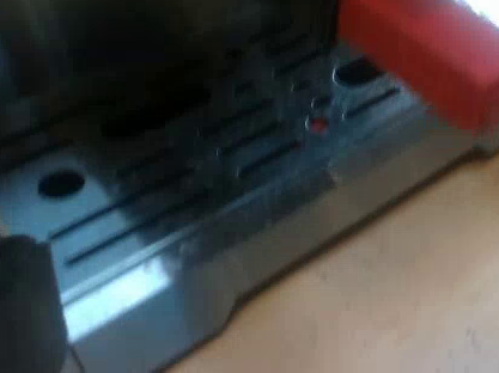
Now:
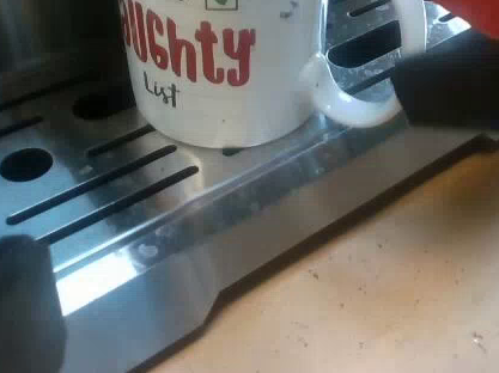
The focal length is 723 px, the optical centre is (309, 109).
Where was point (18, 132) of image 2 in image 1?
[54, 151]
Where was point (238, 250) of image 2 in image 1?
[254, 261]
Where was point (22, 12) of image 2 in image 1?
[53, 39]
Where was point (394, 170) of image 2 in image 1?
[397, 181]
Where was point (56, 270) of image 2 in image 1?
[94, 285]
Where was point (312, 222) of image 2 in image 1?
[321, 232]
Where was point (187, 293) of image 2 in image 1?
[209, 300]
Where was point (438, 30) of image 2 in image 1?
hidden
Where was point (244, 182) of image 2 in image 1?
[259, 199]
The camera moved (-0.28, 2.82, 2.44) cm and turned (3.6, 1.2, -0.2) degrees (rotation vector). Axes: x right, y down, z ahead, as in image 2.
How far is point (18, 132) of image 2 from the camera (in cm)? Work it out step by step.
Same point in image 1: (54, 151)
Lens distortion: small
Corrected for the turn = (54, 151) rotated by (-3.6, -1.2, 0.2) degrees = (35, 196)
Disparity in y = 196 - 132 = 64 px
Pixels from centre = 196 - 109 = 87 px
Depth = (focal length * move down - pixels from centre * move ahead) / disparity = (723 * 2.82 - 87 * 2.44) / 64 = (2038.86 - 212.28) / 64 = 1826.58 / 64 = 28.5 cm
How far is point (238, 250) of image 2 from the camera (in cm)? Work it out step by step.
Same point in image 1: (254, 261)
Lens distortion: small
Corrected for the turn = (254, 261) rotated by (-3.6, -1.2, 0.2) degrees = (237, 309)
Disparity in y = 309 - 250 = 59 px
Pixels from centre = 309 - 109 = 200 px
Depth = (focal length * move down - pixels from centre * move ahead) / disparity = (723 * 2.82 - 200 * 2.44) / 59 = (2038.86 - 488) / 59 = 1550.86 / 59 = 26.3 cm
